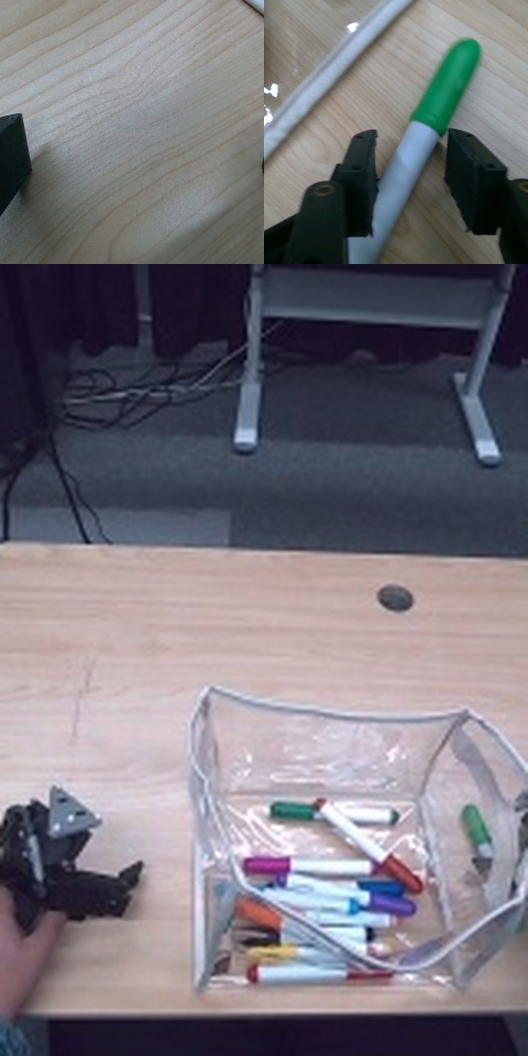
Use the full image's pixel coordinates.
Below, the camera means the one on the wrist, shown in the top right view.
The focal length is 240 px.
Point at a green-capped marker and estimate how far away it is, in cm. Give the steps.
Position in the image: (447, 87)
Edge pixels: (399, 145), (426, 159)
Size in the image = sqrt((426 - 399)**2 + (159 - 145)**2) = 30 px
Real size ~ 1.3 cm
Distance from the camera = focal length * real size / size in the image = 240 * 1.3 / 30 = 10.4 cm
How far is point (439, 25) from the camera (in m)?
0.126
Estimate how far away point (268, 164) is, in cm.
11.6
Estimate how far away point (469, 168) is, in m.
0.072
